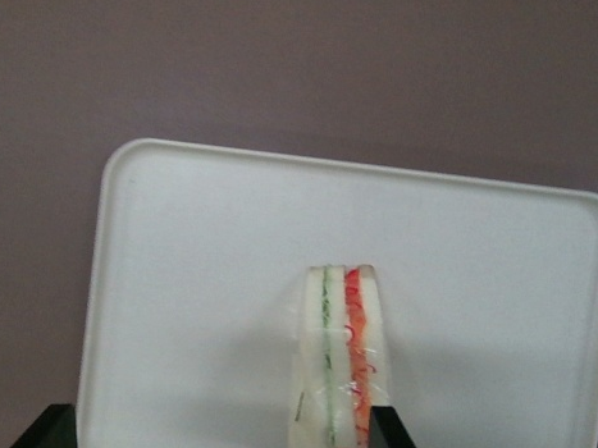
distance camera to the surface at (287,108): 14.5 inches
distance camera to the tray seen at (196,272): 14.2 inches
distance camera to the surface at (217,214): 14.3 inches
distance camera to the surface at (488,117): 14.6 inches
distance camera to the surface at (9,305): 14.1 inches
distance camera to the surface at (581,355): 14.3 inches
